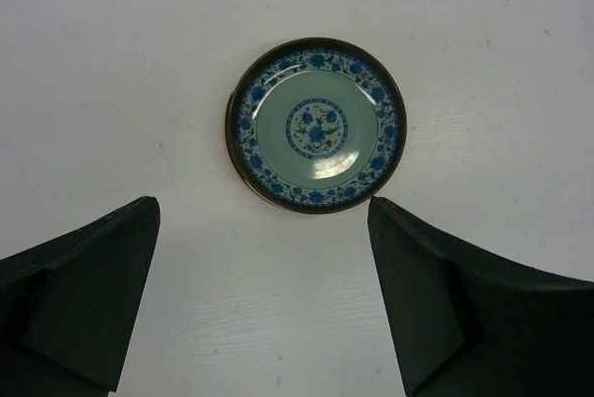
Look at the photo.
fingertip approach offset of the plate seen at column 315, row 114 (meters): 0.163
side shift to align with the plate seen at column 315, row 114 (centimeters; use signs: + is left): -3.9
